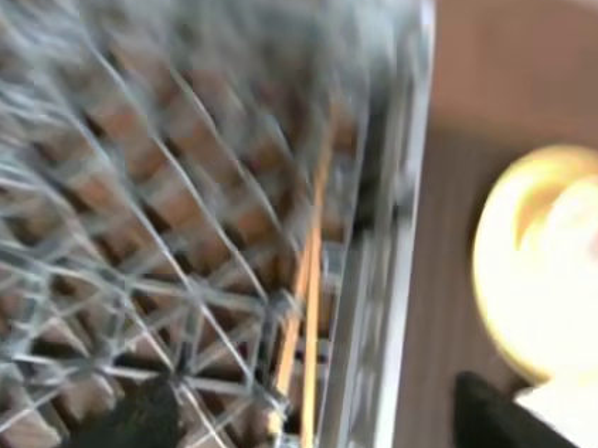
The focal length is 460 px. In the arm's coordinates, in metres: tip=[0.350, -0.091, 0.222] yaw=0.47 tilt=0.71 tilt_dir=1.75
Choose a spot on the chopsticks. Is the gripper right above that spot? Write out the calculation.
Chopsticks: at (311, 314)
Spot straight below the gripper: (226, 356)
Offset right in the picture ≈ 0.056 m
Offset up in the picture ≈ 0.028 m
Picture right, in the arm's axes = (cos(yaw), sin(yaw)) = (cos(0.47), sin(0.47)) = (0.892, 0.453)
Picture up, in the arm's axes = (-sin(yaw), cos(yaw)) = (-0.453, 0.892)
Move = offset right × picture right + offset up × picture up = 0.056 × (0.892, 0.453) + 0.028 × (-0.453, 0.892) = (0.037, 0.050) m
New position = tip + move = (0.350, -0.091) + (0.037, 0.050) = (0.387, -0.041) m
Length of the move = √(0.037² + 0.050²) = 0.062 m
Lined up (within 0.02 m)? 0.062 ≥ 0.02, so no
